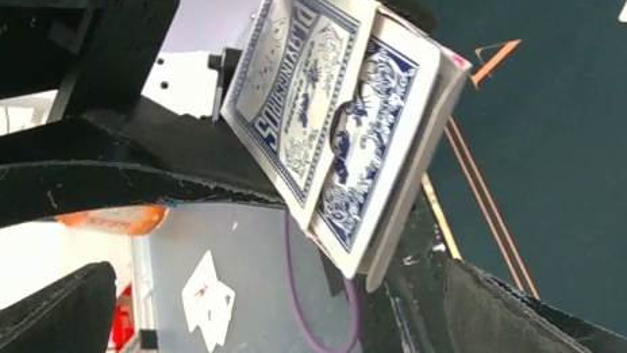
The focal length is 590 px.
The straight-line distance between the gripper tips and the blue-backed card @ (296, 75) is 7 cm.
